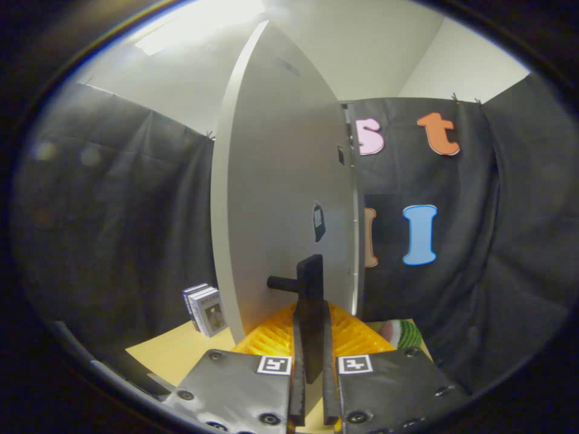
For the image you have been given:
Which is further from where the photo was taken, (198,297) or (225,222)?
(198,297)

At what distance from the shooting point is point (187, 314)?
2.841 ft

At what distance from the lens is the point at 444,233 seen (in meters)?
0.675

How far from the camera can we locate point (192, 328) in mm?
777

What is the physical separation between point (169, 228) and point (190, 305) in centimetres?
45.8

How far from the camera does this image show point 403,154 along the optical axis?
75.1 centimetres

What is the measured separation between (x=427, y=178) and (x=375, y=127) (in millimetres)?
380

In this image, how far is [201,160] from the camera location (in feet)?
3.578

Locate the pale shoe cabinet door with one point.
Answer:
[279,181]

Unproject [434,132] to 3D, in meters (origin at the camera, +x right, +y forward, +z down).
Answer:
(0.662, 0.663, -0.477)

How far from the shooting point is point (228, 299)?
0.104 m

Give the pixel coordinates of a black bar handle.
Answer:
[310, 280]

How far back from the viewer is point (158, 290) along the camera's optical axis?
0.787 metres

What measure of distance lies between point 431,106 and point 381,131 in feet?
1.151

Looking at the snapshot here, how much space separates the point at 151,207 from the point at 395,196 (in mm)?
1184

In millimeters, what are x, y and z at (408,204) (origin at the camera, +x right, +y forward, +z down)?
(516, 755, -71)

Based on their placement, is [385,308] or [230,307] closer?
[230,307]

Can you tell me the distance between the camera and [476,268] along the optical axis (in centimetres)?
58.9

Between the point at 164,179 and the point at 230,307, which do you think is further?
the point at 164,179
